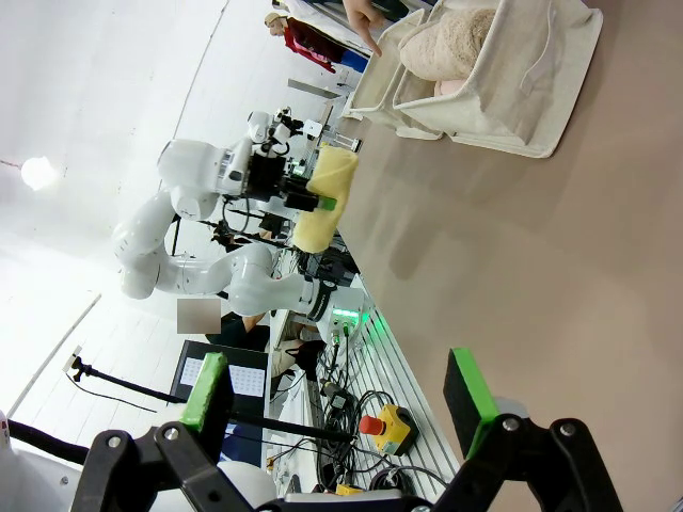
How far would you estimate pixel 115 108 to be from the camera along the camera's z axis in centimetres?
384.1

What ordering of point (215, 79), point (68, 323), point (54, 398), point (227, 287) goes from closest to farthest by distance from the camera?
1. point (227, 287)
2. point (54, 398)
3. point (68, 323)
4. point (215, 79)

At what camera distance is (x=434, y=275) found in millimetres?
556

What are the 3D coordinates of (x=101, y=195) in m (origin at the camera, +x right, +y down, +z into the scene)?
(-2.981, -0.833, 4.127)

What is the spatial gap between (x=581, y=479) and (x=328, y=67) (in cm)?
476.6

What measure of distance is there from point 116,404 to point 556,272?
3326 mm

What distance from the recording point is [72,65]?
11.432 ft

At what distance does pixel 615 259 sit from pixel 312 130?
194.0 centimetres

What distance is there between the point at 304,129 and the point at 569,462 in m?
2.119

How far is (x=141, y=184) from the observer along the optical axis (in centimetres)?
424.6

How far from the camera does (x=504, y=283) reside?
16.04 inches

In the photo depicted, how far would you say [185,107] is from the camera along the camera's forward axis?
13.455 feet

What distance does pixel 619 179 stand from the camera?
28.4 cm

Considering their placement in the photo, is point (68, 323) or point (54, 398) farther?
point (68, 323)

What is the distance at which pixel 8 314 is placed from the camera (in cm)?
273.9

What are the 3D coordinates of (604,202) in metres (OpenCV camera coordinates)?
(0.242, -0.056, 0.297)

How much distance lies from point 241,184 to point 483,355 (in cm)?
49.2

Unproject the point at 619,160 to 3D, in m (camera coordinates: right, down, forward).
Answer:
(0.258, -0.095, 0.286)

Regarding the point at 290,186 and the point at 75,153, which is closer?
the point at 290,186

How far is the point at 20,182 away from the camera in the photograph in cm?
368.3

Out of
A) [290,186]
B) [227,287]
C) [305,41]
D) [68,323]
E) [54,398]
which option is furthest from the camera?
[305,41]

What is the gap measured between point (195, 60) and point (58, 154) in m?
2.087

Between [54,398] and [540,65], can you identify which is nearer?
[540,65]
